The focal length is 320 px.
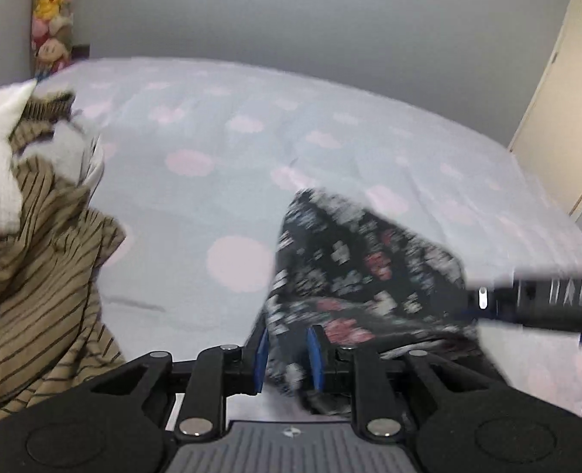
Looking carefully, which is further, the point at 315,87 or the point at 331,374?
the point at 315,87

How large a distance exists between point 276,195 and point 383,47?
1619 mm

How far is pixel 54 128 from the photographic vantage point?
0.315 meters

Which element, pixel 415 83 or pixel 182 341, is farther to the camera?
pixel 415 83

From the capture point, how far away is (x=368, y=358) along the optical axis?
0.290 feet

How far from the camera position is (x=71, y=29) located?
1254 millimetres

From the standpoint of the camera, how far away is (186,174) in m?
0.410

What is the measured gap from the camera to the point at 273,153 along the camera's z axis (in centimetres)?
50.6

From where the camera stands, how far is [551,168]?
61.64 inches

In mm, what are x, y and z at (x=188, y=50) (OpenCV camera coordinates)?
(-574, -1057, 1501)

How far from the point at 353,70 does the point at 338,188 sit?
1490 millimetres

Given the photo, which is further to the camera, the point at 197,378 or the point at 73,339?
the point at 73,339

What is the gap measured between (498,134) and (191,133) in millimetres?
2305

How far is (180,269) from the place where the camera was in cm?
29.4

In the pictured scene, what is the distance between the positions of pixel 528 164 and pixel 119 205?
2.475 meters

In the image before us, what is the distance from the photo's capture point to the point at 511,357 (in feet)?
1.029

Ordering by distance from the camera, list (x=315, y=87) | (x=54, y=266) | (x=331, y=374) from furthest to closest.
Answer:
(x=315, y=87)
(x=54, y=266)
(x=331, y=374)

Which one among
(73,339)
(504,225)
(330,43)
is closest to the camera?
(73,339)

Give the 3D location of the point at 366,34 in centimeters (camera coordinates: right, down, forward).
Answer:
(42.2, -114.5, 148.5)

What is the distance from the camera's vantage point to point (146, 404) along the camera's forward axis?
0.062 metres

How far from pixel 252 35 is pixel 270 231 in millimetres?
1571

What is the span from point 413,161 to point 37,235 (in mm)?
672

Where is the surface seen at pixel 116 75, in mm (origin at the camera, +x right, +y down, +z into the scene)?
(-487, -459, 708)
